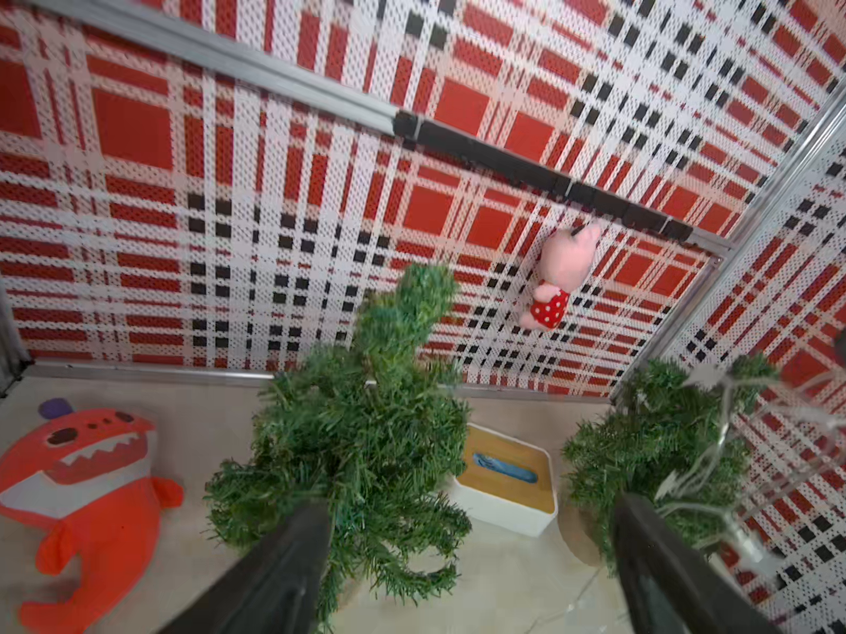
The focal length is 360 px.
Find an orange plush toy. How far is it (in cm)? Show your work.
Position in the image: (86, 494)
Opposite edges: (63, 413), (115, 606)
Span in the image = √((115 - 63)² + (606 - 413)²) = 200 px
Actual span ≈ 19.8 cm
Depth = focal length × actual span / span in the image = 360 × 19.8 / 200 = 35.6 cm
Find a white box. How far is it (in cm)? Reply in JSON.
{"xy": [504, 489], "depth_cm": 55.7}
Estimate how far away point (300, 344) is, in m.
0.664
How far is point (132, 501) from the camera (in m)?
0.376
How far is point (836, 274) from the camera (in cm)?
64.7
